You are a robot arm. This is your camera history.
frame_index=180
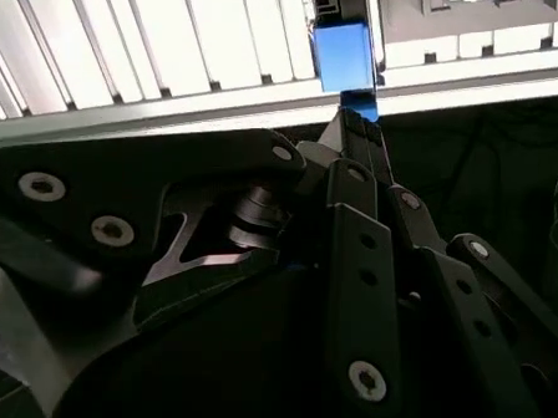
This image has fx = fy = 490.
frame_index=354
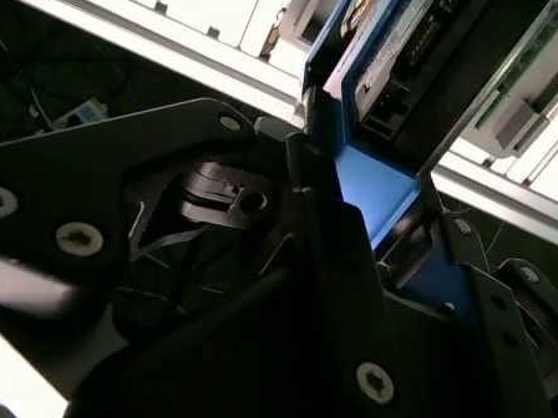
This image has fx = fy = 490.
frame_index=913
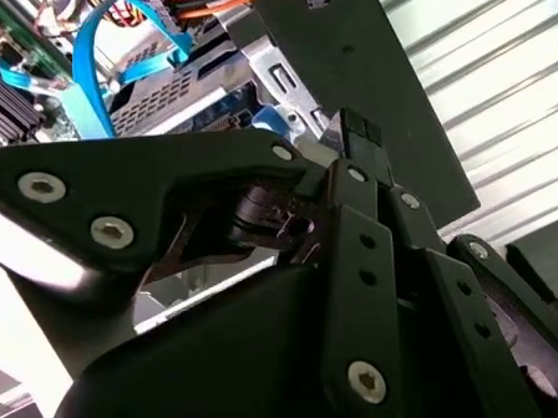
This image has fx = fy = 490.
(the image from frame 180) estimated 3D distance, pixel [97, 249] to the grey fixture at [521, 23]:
32.5 cm
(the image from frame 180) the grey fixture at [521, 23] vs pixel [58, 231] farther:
the grey fixture at [521, 23]
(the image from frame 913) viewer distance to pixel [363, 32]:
16.2 cm
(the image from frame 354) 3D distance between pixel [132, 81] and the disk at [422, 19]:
124.8 cm
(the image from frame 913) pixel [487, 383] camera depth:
7.3 cm
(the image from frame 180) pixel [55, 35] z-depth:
36.3 cm
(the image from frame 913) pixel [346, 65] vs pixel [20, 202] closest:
pixel [20, 202]
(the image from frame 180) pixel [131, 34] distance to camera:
35.4 cm
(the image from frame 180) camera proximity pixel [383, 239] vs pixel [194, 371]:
pixel [194, 371]
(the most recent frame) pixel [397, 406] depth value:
6.4 cm
